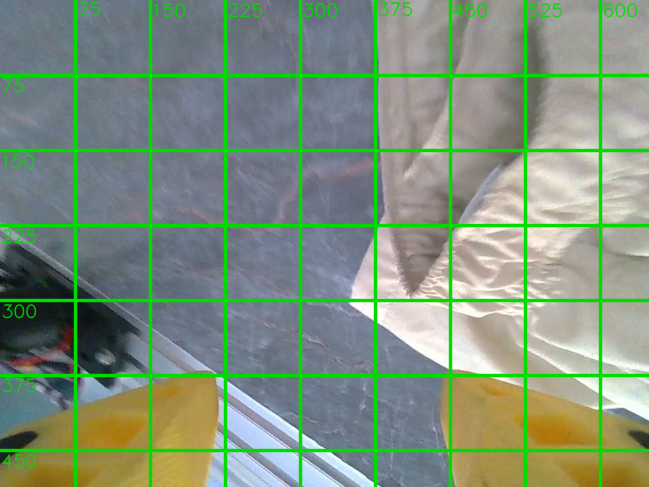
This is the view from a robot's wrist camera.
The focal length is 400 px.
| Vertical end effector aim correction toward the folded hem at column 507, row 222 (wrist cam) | Up. |
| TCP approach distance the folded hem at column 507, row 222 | 4.6 centimetres. |
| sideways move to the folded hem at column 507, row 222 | Right: 5.6 centimetres. |
